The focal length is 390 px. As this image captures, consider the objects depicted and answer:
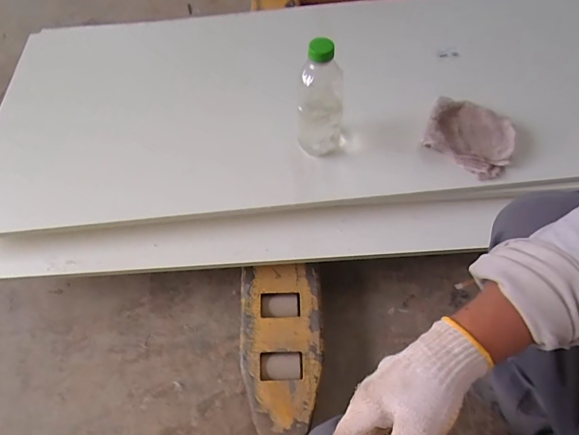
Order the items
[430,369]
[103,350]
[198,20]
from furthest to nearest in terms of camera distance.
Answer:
1. [198,20]
2. [103,350]
3. [430,369]

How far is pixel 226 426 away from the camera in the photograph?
693 millimetres

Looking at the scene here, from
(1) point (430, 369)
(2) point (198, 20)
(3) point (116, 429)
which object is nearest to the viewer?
(1) point (430, 369)

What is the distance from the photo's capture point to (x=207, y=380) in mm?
736

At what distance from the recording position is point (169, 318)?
2.621ft

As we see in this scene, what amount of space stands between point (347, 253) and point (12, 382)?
69.4 cm

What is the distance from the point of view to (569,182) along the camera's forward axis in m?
0.705

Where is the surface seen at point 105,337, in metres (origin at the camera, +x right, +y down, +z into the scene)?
(-0.372, 0.243, 0.781)

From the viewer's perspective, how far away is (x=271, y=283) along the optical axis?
74.2cm

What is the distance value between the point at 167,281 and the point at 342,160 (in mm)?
451

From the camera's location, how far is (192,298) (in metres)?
0.816

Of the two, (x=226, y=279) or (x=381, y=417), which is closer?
(x=381, y=417)

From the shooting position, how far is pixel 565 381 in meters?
0.445

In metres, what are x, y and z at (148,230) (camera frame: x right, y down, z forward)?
(-0.261, 0.024, 0.712)

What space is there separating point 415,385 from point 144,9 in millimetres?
1407

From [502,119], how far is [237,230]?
0.555m

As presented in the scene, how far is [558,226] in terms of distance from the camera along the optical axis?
368 mm

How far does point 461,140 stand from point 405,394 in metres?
0.566

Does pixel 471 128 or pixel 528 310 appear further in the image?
pixel 471 128

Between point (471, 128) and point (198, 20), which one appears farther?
point (198, 20)

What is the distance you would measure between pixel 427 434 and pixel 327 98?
0.540 meters

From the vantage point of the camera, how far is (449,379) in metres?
0.307

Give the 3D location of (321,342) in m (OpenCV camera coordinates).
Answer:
(0.057, 0.223, 0.687)
